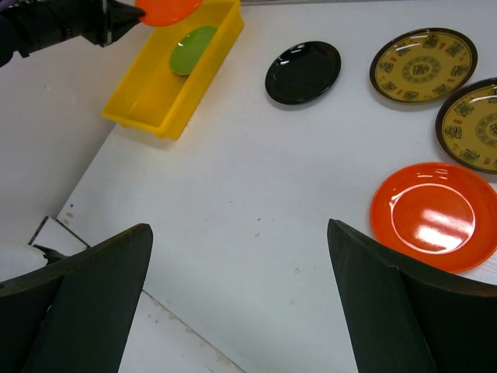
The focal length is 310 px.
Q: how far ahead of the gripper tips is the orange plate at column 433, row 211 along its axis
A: Roughly 151mm.
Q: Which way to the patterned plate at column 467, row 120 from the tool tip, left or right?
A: Right, that's it.
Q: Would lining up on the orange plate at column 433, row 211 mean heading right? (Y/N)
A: Y.
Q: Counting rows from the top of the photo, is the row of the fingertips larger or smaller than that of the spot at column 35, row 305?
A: The row number is smaller for the fingertips.
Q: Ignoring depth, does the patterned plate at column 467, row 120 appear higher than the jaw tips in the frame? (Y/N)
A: Y.
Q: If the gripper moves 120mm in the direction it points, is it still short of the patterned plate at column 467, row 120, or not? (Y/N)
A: Y.
